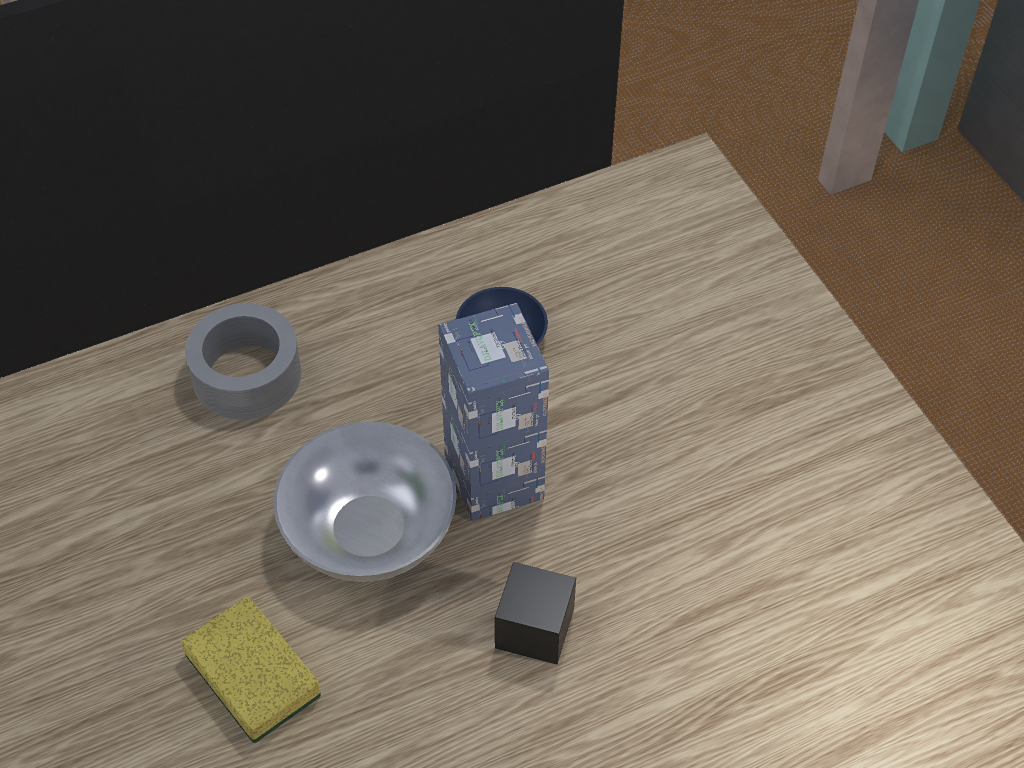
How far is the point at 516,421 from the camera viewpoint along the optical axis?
4.605 ft

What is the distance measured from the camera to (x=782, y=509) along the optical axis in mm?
1519

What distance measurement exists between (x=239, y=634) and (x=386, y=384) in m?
0.318

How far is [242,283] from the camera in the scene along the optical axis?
2.004 metres

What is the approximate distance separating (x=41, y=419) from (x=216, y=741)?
399 mm

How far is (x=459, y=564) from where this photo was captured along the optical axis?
1.482m

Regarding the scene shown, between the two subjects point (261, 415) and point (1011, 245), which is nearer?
point (261, 415)

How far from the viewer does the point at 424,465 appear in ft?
4.954

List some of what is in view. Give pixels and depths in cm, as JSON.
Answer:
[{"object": "box", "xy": [494, 410], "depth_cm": 137.8}, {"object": "cube", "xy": [535, 613], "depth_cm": 138.6}]

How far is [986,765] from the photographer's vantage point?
136.6 cm

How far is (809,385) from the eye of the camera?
1607 mm

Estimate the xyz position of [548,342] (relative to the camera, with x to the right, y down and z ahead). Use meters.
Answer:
(0.037, -0.043, 1.638)

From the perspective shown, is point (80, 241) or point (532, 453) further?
point (80, 241)

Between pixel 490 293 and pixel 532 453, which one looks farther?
pixel 490 293

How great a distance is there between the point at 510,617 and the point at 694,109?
6.569 ft

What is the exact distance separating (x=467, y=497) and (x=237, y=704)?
28.6 centimetres

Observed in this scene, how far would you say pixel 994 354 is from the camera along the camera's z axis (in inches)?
111.62

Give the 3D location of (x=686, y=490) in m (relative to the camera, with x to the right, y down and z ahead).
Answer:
(0.167, 0.102, 1.532)
